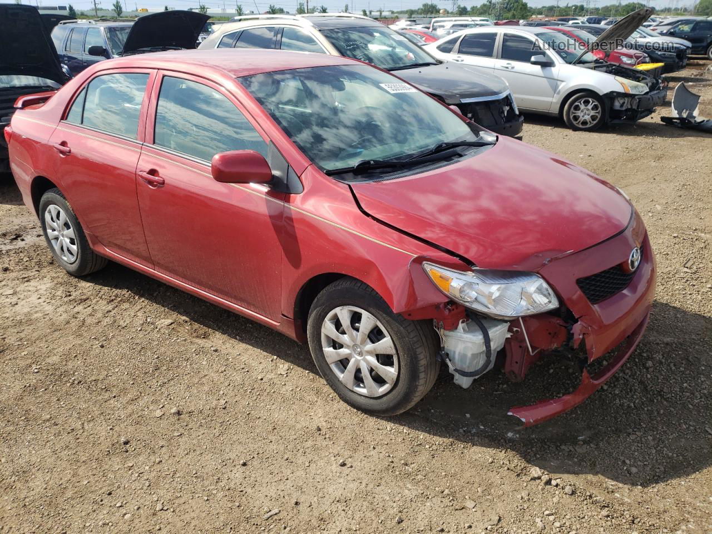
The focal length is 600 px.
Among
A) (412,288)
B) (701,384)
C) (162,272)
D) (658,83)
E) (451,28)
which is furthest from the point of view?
(451,28)

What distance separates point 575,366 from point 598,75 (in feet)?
25.7

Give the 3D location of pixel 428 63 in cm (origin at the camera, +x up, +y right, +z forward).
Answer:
(282, 101, 825)

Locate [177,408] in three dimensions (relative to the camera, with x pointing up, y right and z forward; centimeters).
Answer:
(-78, -98, 328)

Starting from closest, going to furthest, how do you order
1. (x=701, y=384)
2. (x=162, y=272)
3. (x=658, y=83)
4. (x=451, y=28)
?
(x=701, y=384) < (x=162, y=272) < (x=658, y=83) < (x=451, y=28)

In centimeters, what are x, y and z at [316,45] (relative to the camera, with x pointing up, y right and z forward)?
(280, -50, 753)

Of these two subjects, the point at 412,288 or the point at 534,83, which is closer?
the point at 412,288

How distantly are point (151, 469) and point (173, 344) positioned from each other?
1159 mm

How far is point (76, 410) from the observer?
10.8 ft

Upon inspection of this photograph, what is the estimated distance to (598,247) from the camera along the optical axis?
2.83m

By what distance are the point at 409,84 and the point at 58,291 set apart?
3.10 m

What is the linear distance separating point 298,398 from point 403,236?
1.20 meters

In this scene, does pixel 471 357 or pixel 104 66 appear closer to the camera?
pixel 471 357

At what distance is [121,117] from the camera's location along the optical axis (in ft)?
12.9

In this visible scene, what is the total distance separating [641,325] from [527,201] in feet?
3.04

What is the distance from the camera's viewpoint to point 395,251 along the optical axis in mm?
2699

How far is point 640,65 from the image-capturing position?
39.7ft

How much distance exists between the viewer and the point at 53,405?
3332 millimetres

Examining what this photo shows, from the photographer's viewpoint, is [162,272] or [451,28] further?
[451,28]

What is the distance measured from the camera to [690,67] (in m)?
20.6

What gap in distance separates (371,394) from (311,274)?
2.28 ft

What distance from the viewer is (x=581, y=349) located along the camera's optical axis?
298 cm

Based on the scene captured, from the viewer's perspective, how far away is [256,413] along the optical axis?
10.6ft
